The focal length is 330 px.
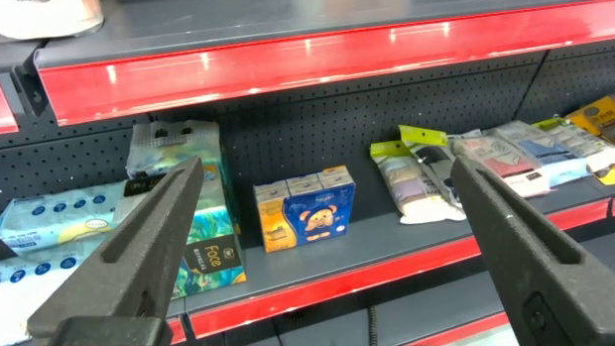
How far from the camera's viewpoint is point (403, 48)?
0.287 m

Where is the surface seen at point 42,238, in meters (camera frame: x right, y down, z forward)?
(-0.449, 0.111, 0.542)

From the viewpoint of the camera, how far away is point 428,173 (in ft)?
2.188

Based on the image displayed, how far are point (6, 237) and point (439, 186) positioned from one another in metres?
0.771

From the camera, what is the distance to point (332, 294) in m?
0.565

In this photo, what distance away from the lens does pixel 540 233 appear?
92 millimetres

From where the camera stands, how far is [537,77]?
80.5 cm

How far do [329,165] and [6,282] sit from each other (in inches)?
23.92

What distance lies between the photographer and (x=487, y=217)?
0.106 meters

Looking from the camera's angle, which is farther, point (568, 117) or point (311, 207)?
point (568, 117)

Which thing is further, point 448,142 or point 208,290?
point 448,142

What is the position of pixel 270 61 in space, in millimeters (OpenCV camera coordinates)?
(-30, -89, 262)

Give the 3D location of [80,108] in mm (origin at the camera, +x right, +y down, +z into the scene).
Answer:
(-168, -48, 240)

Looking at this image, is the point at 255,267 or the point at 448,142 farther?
the point at 448,142

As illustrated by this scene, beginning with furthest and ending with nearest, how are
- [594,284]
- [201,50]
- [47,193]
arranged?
[47,193]
[201,50]
[594,284]

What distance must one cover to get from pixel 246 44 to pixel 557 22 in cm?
30.5

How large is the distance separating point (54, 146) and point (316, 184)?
47.4 centimetres

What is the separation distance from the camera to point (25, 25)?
252 millimetres

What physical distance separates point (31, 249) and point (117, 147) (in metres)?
0.222

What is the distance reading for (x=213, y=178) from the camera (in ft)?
1.474

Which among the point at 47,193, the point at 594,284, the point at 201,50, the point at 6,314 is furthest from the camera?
the point at 47,193

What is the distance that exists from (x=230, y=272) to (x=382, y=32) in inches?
16.09

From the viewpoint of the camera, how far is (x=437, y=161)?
67.7 centimetres
